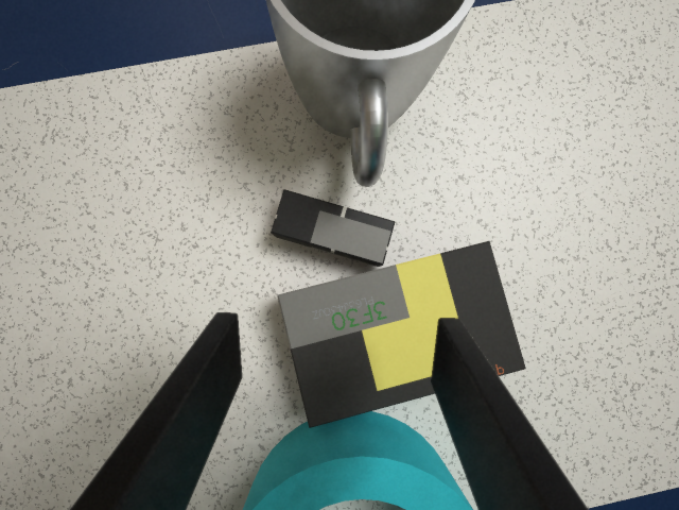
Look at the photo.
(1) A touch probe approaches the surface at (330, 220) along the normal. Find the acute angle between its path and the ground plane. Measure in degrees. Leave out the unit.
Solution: 90
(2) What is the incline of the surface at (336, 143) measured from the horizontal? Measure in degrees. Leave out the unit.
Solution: 0
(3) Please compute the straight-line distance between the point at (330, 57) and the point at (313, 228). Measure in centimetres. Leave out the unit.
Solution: 7
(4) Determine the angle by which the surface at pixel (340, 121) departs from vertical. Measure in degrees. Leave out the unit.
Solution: 7
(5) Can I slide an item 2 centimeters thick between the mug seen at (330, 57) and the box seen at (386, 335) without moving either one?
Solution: Yes
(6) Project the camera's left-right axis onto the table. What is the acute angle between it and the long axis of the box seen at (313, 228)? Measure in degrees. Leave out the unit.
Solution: 16
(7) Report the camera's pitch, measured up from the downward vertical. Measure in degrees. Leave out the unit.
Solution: 5
